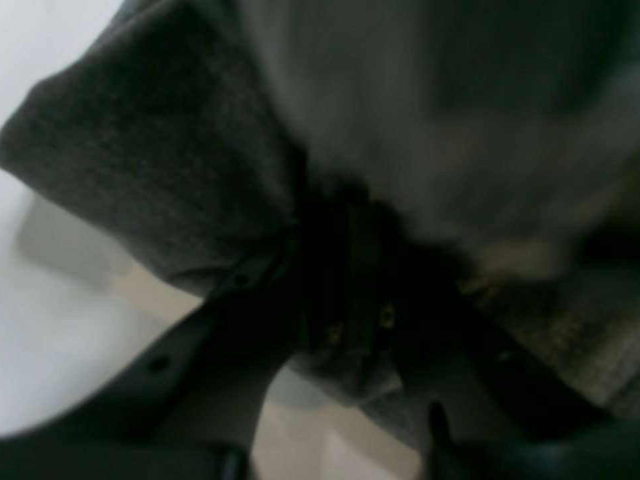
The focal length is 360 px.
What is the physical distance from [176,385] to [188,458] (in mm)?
18

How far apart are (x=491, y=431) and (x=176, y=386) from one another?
0.050 metres

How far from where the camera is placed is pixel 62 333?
0.121 metres

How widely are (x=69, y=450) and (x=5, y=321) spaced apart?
0.107 metres

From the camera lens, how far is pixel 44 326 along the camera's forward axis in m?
0.121

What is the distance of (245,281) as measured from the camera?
8.6 cm

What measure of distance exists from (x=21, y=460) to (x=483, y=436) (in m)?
0.062

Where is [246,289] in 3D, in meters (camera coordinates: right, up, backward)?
(-0.016, -0.011, -0.081)

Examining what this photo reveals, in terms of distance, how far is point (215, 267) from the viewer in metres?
0.106

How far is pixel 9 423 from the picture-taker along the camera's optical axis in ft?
0.392

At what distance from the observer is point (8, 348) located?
0.393ft

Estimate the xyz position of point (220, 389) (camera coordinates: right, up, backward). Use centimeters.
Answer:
(-1.8, -2.8, -6.8)

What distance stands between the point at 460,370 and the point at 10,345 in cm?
13.7

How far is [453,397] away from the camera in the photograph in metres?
0.066

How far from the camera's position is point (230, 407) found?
0.236 feet

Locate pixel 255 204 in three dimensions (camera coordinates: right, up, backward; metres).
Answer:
(-0.018, 0.010, -0.102)

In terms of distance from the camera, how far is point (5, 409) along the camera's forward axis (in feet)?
0.391
